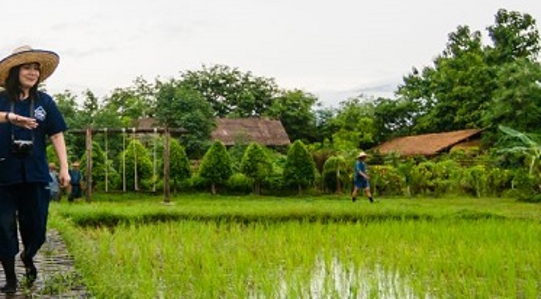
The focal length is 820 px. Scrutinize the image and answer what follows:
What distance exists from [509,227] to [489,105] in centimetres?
1980

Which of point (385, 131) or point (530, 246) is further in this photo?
point (385, 131)

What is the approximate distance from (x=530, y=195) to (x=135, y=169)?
9.05 m

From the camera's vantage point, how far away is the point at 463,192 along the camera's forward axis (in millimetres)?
21844

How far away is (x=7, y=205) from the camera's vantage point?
4264mm

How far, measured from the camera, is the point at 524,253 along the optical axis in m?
7.91

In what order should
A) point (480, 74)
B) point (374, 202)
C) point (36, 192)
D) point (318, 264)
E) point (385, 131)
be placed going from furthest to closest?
point (385, 131) → point (480, 74) → point (374, 202) → point (318, 264) → point (36, 192)

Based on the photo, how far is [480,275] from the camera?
659 cm

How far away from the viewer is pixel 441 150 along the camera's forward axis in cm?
3007

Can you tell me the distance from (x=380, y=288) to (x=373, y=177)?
16.6 m

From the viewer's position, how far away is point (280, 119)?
1623 inches

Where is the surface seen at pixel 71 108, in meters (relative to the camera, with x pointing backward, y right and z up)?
(-26.39, -6.51, 1.36)

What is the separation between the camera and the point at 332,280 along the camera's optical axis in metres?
6.15

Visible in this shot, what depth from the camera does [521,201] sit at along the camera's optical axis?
19.1 meters

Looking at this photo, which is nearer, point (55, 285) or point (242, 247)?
point (55, 285)

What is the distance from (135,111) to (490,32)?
16397mm

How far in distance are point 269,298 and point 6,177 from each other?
1.93 metres

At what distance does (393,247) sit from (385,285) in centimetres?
234

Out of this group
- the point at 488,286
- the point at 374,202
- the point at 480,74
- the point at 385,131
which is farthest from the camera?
the point at 385,131

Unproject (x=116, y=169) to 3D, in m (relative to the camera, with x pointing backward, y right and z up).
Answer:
(-21.78, -4.15, -0.52)

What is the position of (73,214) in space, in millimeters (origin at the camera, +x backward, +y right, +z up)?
(-12123, -2983, -974)

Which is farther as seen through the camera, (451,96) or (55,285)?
(451,96)

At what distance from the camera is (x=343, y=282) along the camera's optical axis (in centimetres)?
629
